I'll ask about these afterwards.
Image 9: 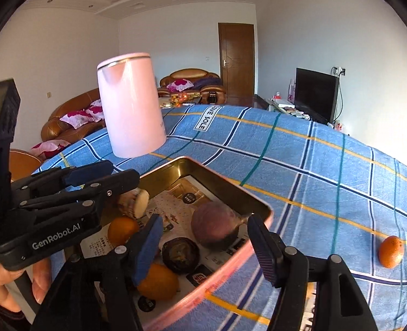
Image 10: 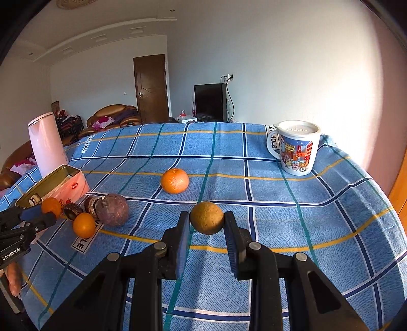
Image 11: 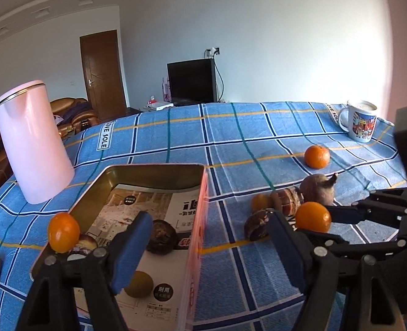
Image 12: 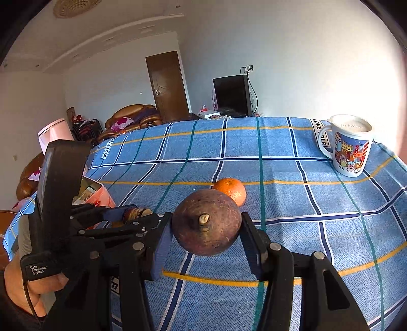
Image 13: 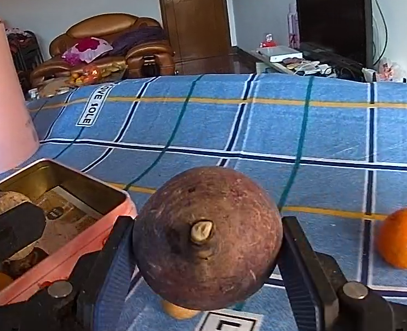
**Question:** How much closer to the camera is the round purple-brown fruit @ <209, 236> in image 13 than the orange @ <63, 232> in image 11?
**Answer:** 3.6 centimeters

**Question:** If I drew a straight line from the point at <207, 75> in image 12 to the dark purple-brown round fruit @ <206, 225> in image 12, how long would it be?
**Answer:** around 291.4 centimeters

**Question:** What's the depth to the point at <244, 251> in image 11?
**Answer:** around 17.1 centimeters

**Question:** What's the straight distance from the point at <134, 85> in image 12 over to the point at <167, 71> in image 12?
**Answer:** around 97.9 centimeters

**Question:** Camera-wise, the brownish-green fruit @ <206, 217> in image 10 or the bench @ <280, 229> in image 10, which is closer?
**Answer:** the brownish-green fruit

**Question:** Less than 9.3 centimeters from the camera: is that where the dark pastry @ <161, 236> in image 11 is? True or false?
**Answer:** false

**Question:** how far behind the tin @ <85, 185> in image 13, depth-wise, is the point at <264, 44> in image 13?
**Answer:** around 205.4 centimeters

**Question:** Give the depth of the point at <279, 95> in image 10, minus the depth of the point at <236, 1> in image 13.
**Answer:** -290.6 centimeters

